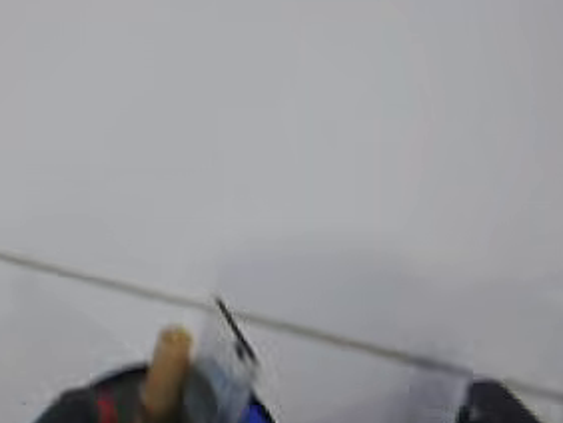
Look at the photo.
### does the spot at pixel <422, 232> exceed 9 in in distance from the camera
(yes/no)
Yes

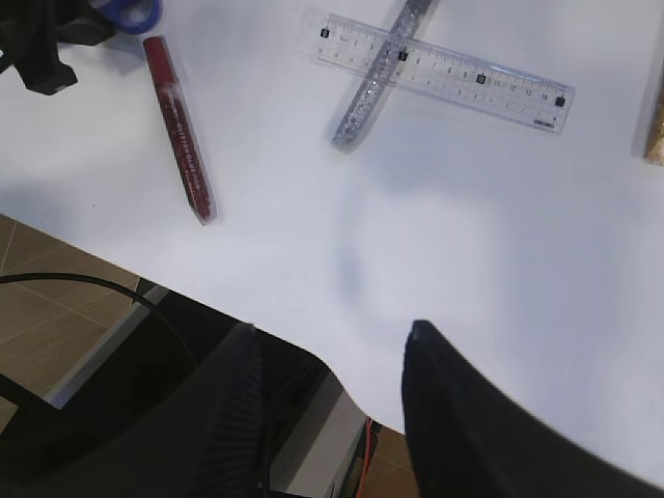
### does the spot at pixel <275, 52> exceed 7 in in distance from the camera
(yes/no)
Yes

